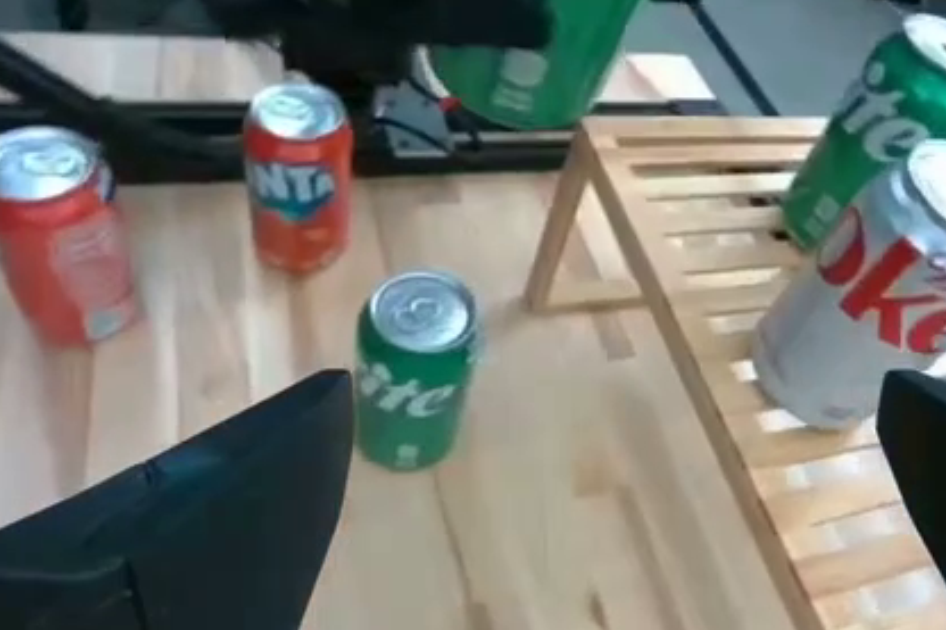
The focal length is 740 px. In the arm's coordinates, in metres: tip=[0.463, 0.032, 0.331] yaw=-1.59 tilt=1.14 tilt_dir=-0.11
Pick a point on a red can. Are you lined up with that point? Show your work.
Red can: pixel (48, 210)
Where the gripper would land, going straight down: below the picture
Error right in the picture ≈ -0.240 m
Error up in the picture ≈ 0.219 m
Picture right, in the arm's axes = (cos(yaw), sin(yaw)) = (cos(-1.59), sin(-1.59)) = (-0.019, -1.000)
Picture up, in the arm's axes = (-sin(yaw), cos(yaw)) = (1.000, -0.019)
Move = error right × picture right + error up × picture up = -0.240 × (-0.019, -1.000) + 0.219 × (1.000, -0.019) = (0.224, 0.236) m
Target = tip + move = (0.463, 0.032) + (0.224, 0.236) = (0.687, 0.268) m
Length of the move = √(0.224² + 0.236²) = 0.325 m
Lined up (within 0.02 m)? 0.325 ≥ 0.02, so no
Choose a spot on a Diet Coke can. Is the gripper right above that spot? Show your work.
Diet Coke can: pixel (938, 239)
Where the gripper would land, going straight down: below the picture
Error right in the picture ≈ 0.125 m
Error up in the picture ≈ 0.119 m
Picture right, in the arm's axes = (cos(yaw), sin(yaw)) = (cos(-1.59), sin(-1.59)) = (-0.019, -1.000)
Picture up, in the arm's axes = (-sin(yaw), cos(yaw)) = (1.000, -0.019)
Move = error right × picture right + error up × picture up = 0.125 × (-0.019, -1.000) + 0.119 × (1.000, -0.019) = (0.117, -0.127) m
Target = tip + move = (0.463, 0.032) + (0.117, -0.127) = (0.580, -0.095) m
Length of the move = √(0.117² + (-0.127)²) = 0.173 m
Lined up (within 0.02 m)? 0.173 ≥ 0.02, so no
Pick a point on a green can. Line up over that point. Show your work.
Green can: pixel (926, 94)
Where the gripper would land, going straight down: below the picture
Error right in the picture ≈ 0.161 m
Error up in the picture ≈ 0.224 m
Picture right, in the arm's axes = (cos(yaw), sin(yaw)) = (cos(-1.59), sin(-1.59)) = (-0.019, -1.000)
Picture up, in the arm's axes = (-sin(yaw), cos(yaw)) = (1.000, -0.019)
Move = error right × picture right + error up × picture up = 0.161 × (-0.019, -1.000) + 0.224 × (1.000, -0.019) = (0.221, -0.165) m
Target = tip + move = (0.463, 0.032) + (0.221, -0.165) = (0.684, -0.133) m
Length of the move = √(0.221² + (-0.165)²) = 0.276 m
Lined up already (within 0.02 m)? 0.276 ≥ 0.02, so no
